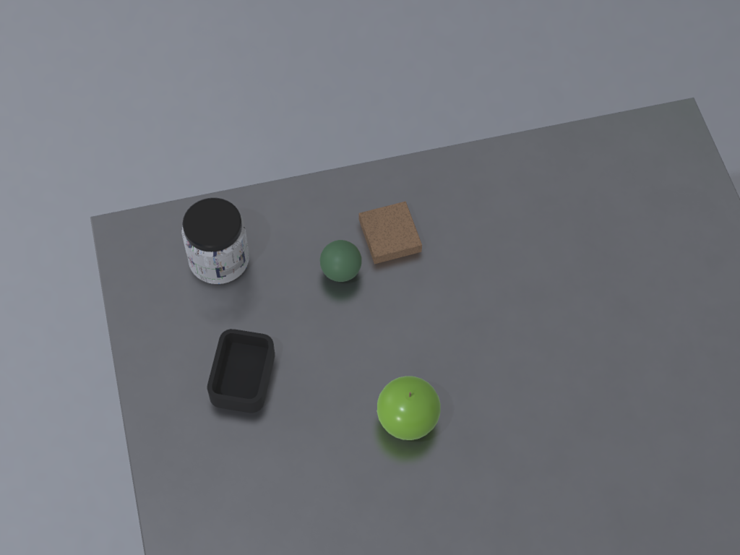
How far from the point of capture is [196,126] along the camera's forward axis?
9.438ft

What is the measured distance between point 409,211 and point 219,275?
27.9cm

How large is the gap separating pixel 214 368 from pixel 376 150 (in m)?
1.317

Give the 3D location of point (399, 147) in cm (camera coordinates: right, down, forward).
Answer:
(6.7, -29.5, 285.3)

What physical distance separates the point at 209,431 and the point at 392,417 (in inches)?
9.47

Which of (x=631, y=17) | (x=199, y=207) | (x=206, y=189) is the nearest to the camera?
(x=199, y=207)

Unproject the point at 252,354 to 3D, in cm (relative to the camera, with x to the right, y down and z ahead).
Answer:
(-15.5, 10.2, 165.7)

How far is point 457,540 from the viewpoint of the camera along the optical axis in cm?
154.2

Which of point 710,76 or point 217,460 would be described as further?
point 710,76

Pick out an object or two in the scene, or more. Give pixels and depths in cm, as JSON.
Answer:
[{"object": "tray", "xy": [241, 371], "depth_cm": 164.5}, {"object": "jar", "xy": [215, 241], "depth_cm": 162.7}]

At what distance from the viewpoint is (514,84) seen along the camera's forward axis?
9.653 ft

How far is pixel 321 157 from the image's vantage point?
2839 mm

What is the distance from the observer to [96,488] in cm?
245.8

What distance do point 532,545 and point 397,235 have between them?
459 mm

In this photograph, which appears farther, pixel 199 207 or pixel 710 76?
pixel 710 76

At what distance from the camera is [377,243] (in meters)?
1.720

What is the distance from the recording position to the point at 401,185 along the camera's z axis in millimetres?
1790

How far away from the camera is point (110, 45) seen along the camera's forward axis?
9.800 ft
